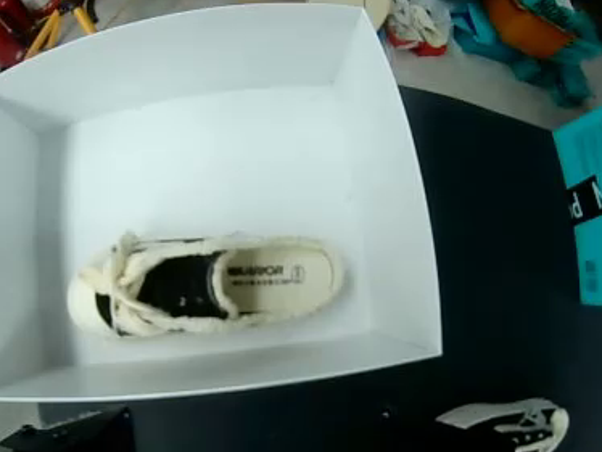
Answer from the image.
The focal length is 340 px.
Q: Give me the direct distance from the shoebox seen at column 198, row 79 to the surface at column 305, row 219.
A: Roughly 19.3 cm in a straight line.
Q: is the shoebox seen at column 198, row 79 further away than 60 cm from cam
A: No.
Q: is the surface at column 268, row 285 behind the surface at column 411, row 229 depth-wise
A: Yes.
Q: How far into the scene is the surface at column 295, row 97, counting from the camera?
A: It's roughly 38.3 cm from the lens.
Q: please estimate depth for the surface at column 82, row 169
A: 33.2 cm from the camera.
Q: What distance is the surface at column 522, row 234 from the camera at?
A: 40.3 cm.
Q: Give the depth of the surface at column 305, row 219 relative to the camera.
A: Estimated at 35.5 cm.
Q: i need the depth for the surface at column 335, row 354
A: Looks like 25.3 cm.
